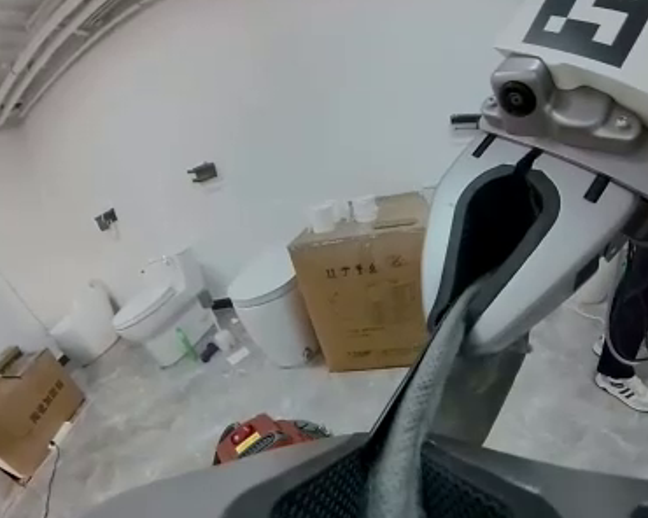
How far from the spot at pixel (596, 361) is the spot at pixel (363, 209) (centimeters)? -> around 129.8 centimeters
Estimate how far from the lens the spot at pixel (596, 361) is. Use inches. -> around 28.6 inches
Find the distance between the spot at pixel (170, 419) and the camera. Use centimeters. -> around 120.7 centimeters
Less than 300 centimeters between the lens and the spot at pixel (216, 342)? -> yes
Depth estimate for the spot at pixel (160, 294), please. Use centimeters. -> around 166.3 centimeters
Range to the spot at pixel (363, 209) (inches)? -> around 47.2 inches
